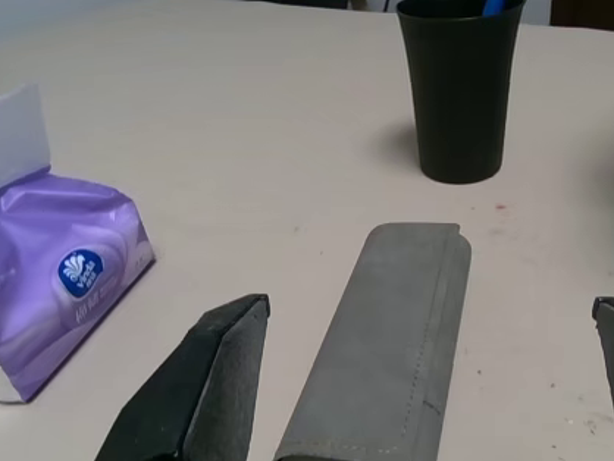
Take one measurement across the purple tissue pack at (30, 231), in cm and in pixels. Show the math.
Physical size: about 15.2 cm
Edge pixels: (30, 87), (30, 398)
Apparent size = 398 - 87 = 311 px
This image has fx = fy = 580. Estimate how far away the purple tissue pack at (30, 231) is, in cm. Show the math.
Distance from the camera = focal length * physical size / apparent size = 580 * 15.2 / 311 = 28.3 cm
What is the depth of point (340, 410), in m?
0.215
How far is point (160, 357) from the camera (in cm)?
28.7
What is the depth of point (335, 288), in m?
0.318
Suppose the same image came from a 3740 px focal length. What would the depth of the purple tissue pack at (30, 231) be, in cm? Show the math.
Distance from the camera = focal length * physical size / apparent size = 3740 * 15.2 / 311 = 182.8 cm
